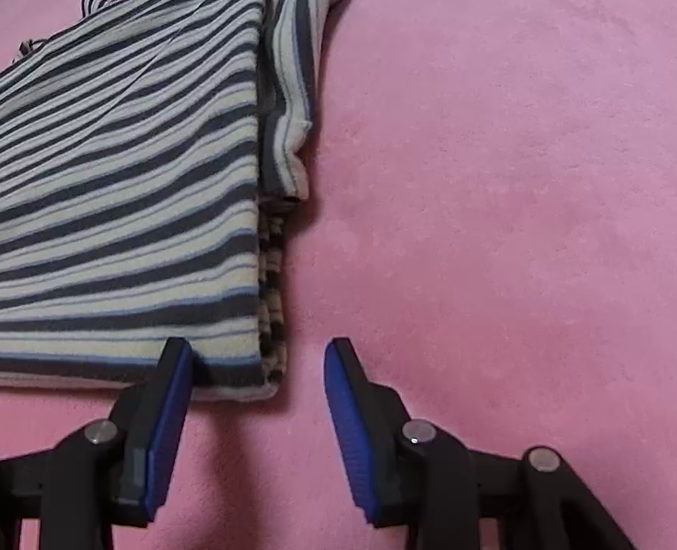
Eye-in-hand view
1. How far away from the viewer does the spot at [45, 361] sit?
0.138 m.
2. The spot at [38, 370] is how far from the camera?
0.137 m.
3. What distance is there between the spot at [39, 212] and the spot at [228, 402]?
0.143 m.
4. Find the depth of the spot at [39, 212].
0.178 m.
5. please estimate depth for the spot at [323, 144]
0.158 m.
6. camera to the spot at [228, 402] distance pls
0.128 m.
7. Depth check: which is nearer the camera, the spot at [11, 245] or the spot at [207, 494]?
The spot at [207, 494].
